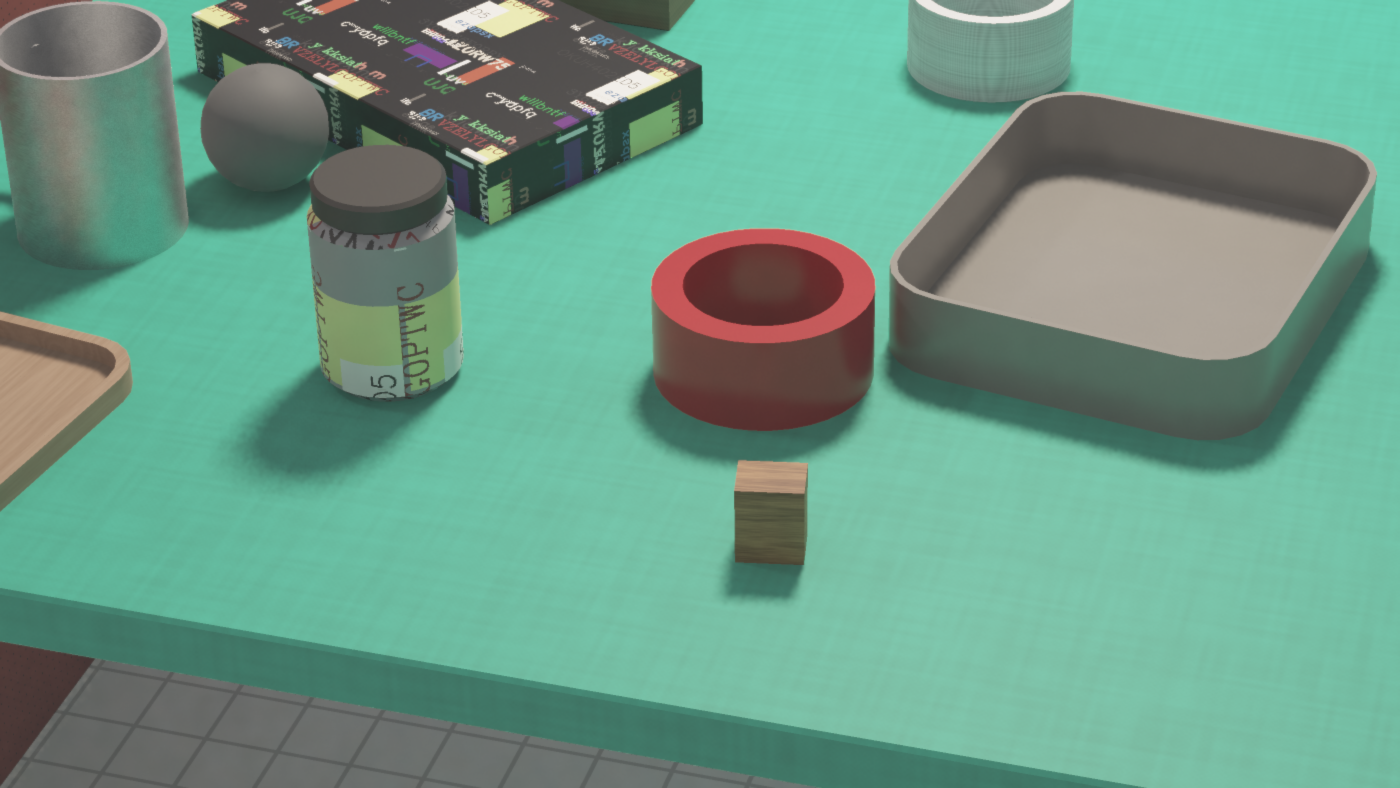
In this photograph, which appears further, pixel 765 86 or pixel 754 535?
pixel 765 86

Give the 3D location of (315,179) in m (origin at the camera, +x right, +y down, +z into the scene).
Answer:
(-0.177, -0.099, 1.503)

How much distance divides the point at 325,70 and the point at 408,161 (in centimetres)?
25.0

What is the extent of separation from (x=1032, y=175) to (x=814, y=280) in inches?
7.77

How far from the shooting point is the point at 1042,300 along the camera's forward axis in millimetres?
1602

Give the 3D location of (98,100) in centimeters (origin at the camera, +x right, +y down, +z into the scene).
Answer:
(-29.5, -14.4, 159.8)

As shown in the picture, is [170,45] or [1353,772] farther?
[170,45]

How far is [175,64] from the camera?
183.9 cm

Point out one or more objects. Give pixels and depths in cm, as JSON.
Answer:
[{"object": "tray", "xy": [1133, 264], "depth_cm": 163.0}, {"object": "jar", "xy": [385, 272], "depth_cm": 149.4}]

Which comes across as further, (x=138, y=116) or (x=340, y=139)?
(x=340, y=139)

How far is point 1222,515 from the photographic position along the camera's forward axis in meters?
1.450

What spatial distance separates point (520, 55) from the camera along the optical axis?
176.0 centimetres

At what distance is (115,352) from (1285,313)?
21.76 inches

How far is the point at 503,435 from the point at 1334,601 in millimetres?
388

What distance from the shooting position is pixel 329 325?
1522 millimetres

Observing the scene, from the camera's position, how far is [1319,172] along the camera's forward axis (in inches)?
65.31

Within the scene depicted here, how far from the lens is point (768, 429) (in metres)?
1.513

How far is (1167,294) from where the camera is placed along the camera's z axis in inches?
63.19
